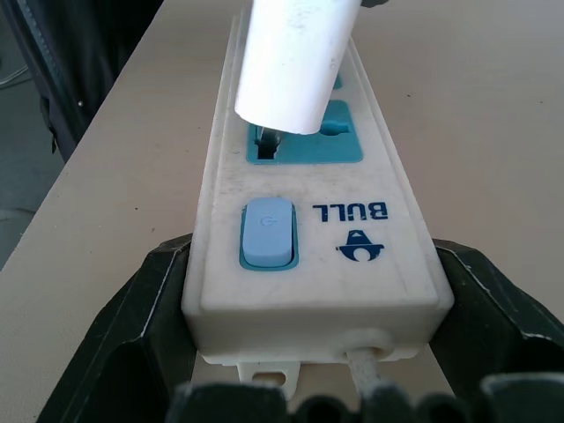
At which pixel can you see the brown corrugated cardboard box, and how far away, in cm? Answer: not in frame
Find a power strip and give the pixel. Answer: (308, 212)
